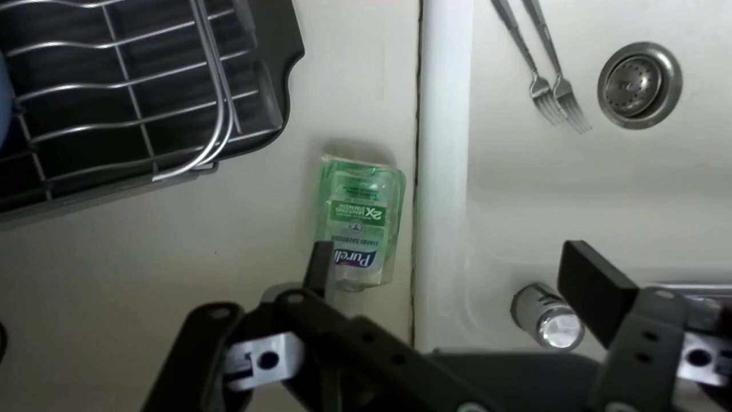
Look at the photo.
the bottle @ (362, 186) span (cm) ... 10.9
